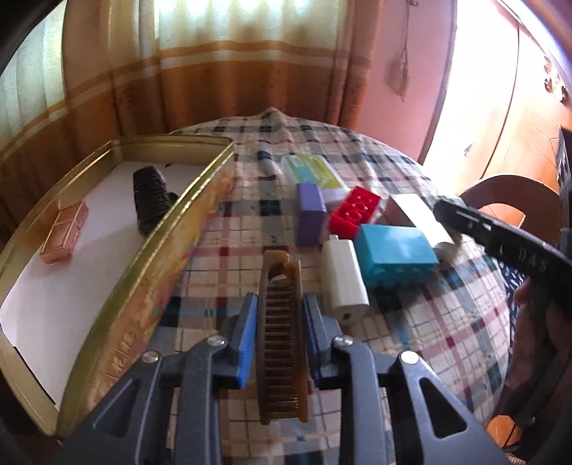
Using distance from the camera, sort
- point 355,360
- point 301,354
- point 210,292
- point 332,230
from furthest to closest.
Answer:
point 332,230, point 210,292, point 301,354, point 355,360

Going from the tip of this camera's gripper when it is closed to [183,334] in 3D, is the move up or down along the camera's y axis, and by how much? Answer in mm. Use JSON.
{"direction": "down", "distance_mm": 24}

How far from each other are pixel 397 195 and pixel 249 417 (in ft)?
0.757

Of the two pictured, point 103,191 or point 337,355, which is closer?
point 337,355

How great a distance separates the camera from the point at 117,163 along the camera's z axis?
0.236m

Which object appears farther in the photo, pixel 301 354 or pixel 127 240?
pixel 127 240

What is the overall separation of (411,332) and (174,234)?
18.1 centimetres

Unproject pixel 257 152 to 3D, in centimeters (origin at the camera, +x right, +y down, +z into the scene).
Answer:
(-3.1, -12.9, 28.7)

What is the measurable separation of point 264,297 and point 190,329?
0.060 metres

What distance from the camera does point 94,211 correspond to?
0.590 feet

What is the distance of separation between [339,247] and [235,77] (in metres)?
0.612

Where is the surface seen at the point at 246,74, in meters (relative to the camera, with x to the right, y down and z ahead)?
(-0.095, -0.489, 0.482)

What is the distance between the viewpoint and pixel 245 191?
0.752ft

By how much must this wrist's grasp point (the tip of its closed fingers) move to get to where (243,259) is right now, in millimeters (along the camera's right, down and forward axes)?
(-28, -23, 40)

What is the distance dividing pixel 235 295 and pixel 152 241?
0.227 feet

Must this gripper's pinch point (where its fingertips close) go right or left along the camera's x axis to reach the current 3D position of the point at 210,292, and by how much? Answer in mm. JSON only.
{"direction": "left", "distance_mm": 50}

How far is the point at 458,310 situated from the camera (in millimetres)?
136

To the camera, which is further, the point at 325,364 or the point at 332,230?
the point at 332,230

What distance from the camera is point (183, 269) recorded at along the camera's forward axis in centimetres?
15.5

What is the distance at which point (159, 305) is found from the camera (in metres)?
0.124

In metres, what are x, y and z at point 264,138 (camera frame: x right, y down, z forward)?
(-0.024, -0.171, 0.325)

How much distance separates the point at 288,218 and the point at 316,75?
0.574m

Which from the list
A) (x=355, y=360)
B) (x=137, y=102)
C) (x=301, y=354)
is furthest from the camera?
(x=137, y=102)

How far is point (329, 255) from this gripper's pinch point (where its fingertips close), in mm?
43

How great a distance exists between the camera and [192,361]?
6.4cm

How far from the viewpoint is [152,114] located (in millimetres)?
497

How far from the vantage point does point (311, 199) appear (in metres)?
0.164
